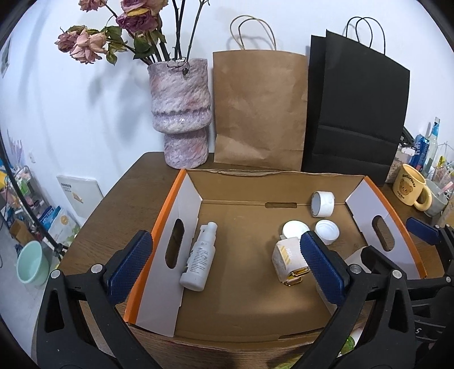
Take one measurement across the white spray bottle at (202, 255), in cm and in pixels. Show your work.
Real size: about 2.7 cm
Edge pixels: (190, 252), (213, 259)
Size in the image = sqrt((213 - 190)^2 + (259 - 252)^2) = 24 px
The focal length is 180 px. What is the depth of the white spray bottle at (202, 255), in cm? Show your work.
Depth = focal length * real size / size in the image = 180 * 2.7 / 24 = 20.3 cm
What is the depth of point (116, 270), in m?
0.061
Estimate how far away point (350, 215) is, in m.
0.261
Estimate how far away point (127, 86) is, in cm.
38.7
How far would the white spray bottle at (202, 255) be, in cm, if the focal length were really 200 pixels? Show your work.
Depth = focal length * real size / size in the image = 200 * 2.7 / 24 = 22.5 cm
